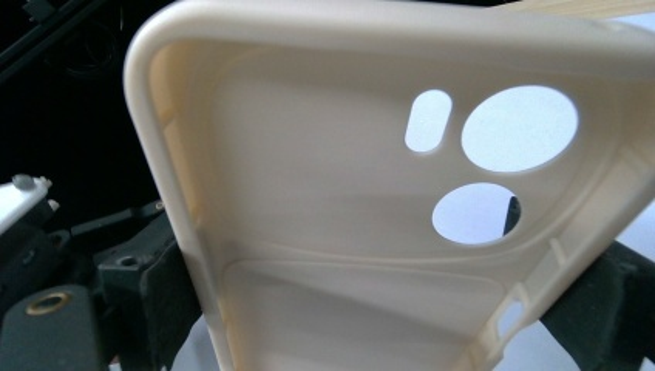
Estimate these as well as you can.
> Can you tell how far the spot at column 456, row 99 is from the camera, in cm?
5.6 centimeters.
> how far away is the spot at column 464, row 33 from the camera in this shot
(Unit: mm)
Approximately 45 millimeters.
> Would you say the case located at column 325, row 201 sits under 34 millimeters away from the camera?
no
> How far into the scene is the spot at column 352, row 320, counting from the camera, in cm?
Somewhere near 9.0 centimeters.
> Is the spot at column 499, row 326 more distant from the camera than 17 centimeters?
no
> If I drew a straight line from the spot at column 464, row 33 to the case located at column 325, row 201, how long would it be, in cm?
About 3.9 centimeters, straight-line.
